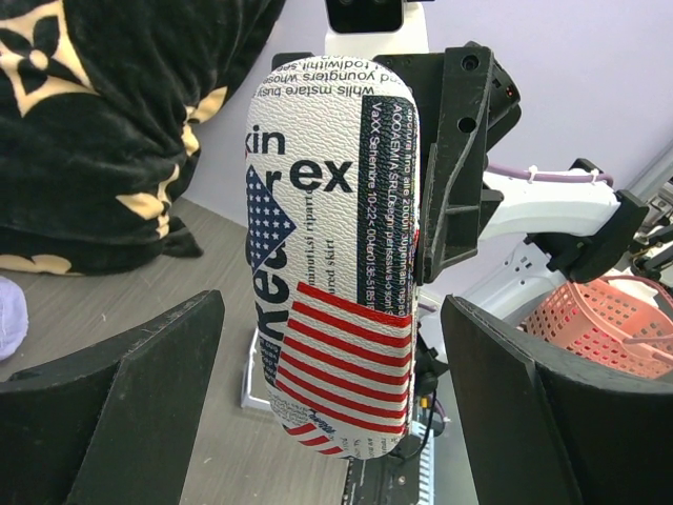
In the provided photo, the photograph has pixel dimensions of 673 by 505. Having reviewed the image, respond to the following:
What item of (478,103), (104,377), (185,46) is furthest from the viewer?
(185,46)

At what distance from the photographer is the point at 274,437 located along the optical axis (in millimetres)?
546

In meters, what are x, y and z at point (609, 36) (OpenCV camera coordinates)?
(0.406, -0.324, 0.606)

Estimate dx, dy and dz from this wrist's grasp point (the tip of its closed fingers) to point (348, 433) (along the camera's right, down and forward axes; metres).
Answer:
(0.007, 0.055, 0.015)

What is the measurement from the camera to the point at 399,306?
141 millimetres

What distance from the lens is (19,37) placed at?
1.573ft

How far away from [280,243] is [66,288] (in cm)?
57.4

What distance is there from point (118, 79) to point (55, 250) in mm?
245

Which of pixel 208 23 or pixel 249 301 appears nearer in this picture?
pixel 208 23

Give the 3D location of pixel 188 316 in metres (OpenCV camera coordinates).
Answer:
(-0.041, 0.017, 0.115)

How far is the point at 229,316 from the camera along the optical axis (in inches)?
26.13

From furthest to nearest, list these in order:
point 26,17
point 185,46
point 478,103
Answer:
1. point 185,46
2. point 26,17
3. point 478,103

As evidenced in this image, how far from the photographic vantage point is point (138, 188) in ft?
1.891

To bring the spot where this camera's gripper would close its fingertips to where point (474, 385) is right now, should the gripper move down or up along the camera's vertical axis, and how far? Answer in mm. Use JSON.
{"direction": "down", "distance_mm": 19}

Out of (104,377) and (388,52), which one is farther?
(388,52)

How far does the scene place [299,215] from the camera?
0.139m

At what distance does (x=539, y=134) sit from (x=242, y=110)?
0.528 m

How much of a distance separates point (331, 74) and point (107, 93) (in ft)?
1.669

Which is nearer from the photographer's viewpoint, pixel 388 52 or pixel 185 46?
pixel 388 52

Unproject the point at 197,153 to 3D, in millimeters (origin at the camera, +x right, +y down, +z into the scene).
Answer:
(-248, -179, 729)

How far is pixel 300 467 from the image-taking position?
1.734 ft

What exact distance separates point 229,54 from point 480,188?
1.894ft

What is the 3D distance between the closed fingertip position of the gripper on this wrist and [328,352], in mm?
20

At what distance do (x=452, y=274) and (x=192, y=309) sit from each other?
2.709ft

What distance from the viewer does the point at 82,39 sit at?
0.494m

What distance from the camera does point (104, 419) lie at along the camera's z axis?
0.073m

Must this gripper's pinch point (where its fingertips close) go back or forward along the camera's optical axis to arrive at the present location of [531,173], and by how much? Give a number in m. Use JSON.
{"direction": "forward", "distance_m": 0.247}
